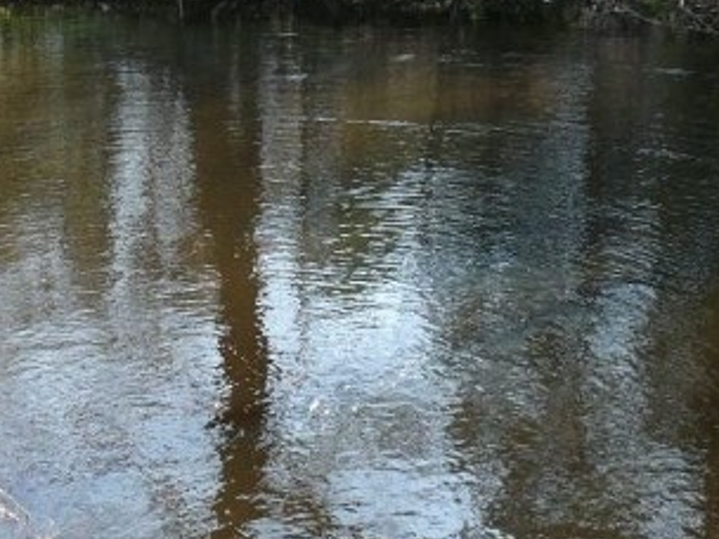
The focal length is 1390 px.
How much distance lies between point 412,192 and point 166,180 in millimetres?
1889

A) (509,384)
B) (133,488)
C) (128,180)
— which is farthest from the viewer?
(128,180)

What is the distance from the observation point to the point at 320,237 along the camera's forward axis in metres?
9.33

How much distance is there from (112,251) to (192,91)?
5059 mm

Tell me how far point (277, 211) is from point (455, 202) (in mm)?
1291

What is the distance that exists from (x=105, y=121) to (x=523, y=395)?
262 inches

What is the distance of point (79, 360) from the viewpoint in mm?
7245

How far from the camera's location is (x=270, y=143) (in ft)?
38.7

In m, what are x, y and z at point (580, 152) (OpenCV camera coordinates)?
(1.78, -0.95, 11.51)

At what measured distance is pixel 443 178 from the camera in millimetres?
10765

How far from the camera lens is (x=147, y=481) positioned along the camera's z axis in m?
6.02

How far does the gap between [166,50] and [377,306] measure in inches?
337

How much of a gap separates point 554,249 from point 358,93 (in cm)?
490

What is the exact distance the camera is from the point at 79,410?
6669 millimetres

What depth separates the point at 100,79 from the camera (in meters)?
14.3

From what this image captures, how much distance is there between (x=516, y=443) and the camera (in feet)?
21.3

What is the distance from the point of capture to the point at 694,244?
9.31 metres

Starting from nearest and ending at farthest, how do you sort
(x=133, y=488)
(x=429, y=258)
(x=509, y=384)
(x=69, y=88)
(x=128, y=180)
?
(x=133, y=488) < (x=509, y=384) < (x=429, y=258) < (x=128, y=180) < (x=69, y=88)

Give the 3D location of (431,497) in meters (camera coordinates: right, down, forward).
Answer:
(0.30, 0.96, 5.98)

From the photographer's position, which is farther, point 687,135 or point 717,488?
point 687,135

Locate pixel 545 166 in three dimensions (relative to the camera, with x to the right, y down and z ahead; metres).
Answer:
(1.44, -0.81, 11.09)

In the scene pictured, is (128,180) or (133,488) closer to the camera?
(133,488)

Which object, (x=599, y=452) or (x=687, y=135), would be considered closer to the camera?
(x=599, y=452)
